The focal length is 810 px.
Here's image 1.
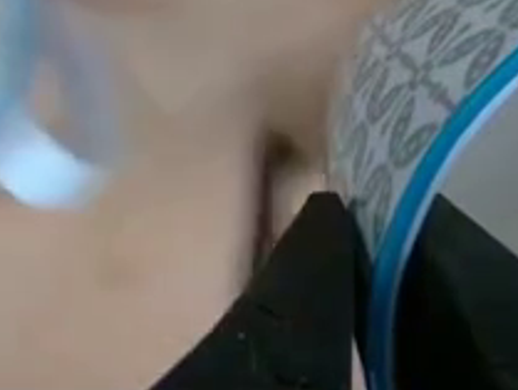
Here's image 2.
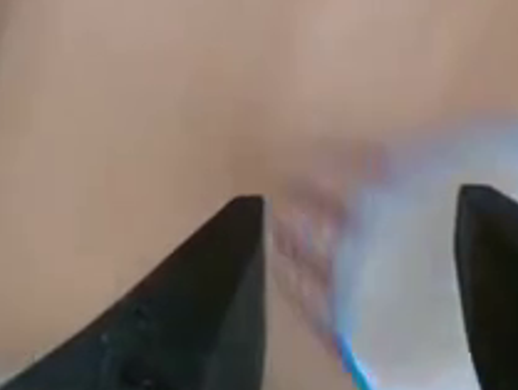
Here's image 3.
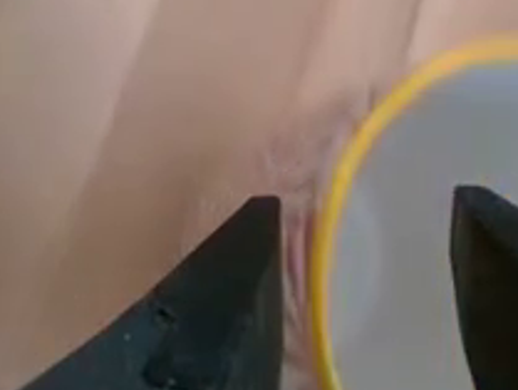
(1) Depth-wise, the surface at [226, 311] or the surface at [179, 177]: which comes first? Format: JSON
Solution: {"estimate": "surface at [226, 311]"}
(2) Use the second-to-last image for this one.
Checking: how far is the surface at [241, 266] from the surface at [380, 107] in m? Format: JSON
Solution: {"estimate_m": 0.281}
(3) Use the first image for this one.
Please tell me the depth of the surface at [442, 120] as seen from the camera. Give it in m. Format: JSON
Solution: {"estimate_m": 0.086}
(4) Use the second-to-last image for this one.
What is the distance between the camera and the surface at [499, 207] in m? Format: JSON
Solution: {"estimate_m": 0.098}
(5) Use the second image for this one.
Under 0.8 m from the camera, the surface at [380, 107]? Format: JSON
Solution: {"estimate": true}
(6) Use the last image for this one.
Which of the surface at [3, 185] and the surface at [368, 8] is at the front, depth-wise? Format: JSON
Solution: {"estimate": "surface at [3, 185]"}
